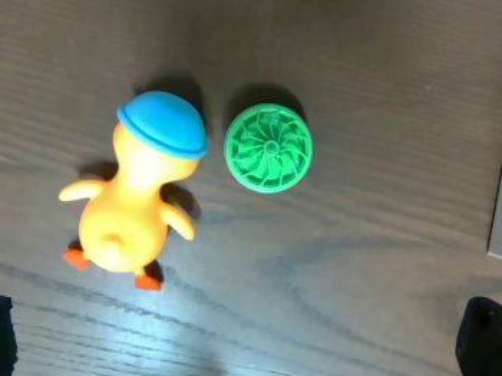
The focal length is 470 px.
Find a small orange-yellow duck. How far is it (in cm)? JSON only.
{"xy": [129, 218], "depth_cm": 25.3}
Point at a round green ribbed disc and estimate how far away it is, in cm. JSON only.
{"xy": [270, 139], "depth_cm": 26.8}
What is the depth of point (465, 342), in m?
0.093
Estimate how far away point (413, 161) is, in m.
0.299
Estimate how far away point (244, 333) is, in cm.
29.8
